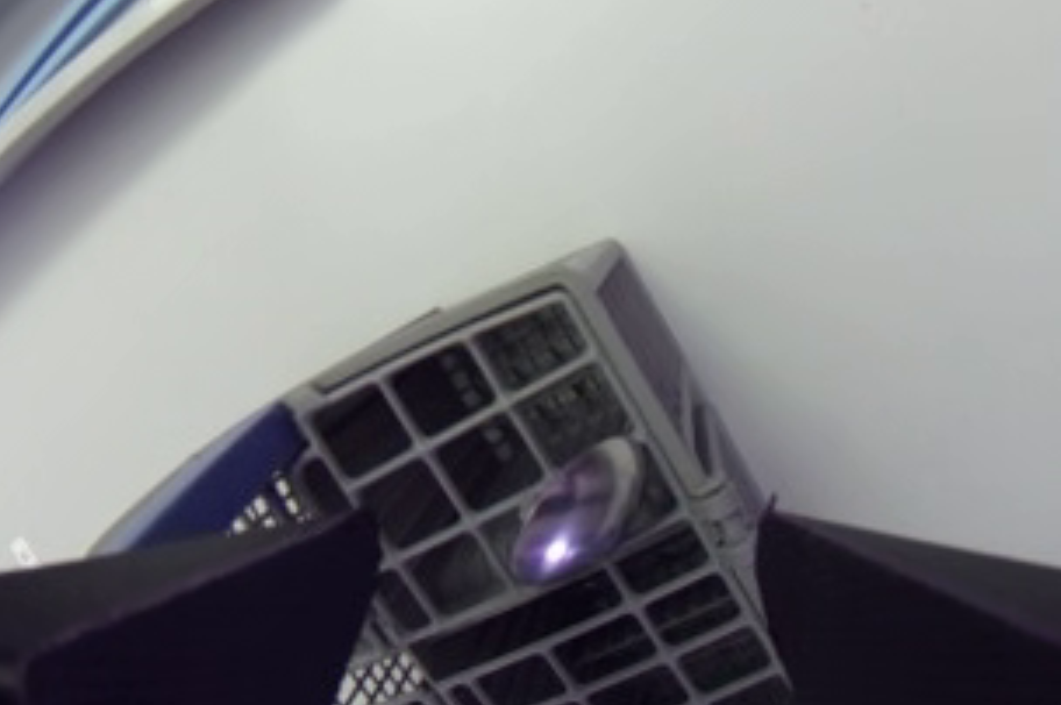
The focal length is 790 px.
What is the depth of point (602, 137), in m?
0.25
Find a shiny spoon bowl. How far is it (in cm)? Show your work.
Position in the image: (574, 497)
Edge pixels: (515, 572), (644, 464)
Apparent size = sqrt((644 - 515)^2 + (572 - 464)^2) = 168 px
Actual size: about 3.0 cm
Depth = focal length * actual size / apparent size = 790 * 3.0 / 168 = 14.1 cm
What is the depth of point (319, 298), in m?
0.27
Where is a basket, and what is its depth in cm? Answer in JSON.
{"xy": [598, 671], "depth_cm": 16.0}
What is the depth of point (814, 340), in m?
0.25
